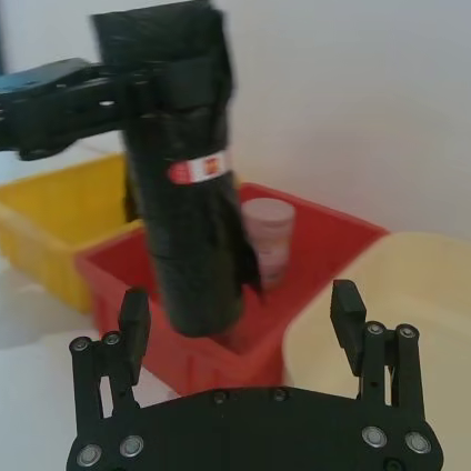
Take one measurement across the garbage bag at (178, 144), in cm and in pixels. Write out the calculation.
True span ≈ 15.2 cm
Edges: (156, 6), (209, 334)
Span in pixels = sqrt((209 - 156)^2 + (334 - 6)^2) = 332 px
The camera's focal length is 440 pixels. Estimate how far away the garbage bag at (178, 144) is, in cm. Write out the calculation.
Distance = focal length * true span / span in pixels = 440 * 15.2 / 332 = 20.1 cm
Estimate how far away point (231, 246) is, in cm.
21.3
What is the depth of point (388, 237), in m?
0.387
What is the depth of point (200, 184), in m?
0.191
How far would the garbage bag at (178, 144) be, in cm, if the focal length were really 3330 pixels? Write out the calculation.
Distance = focal length * true span / span in pixels = 3330 * 15.2 / 332 = 152.5 cm
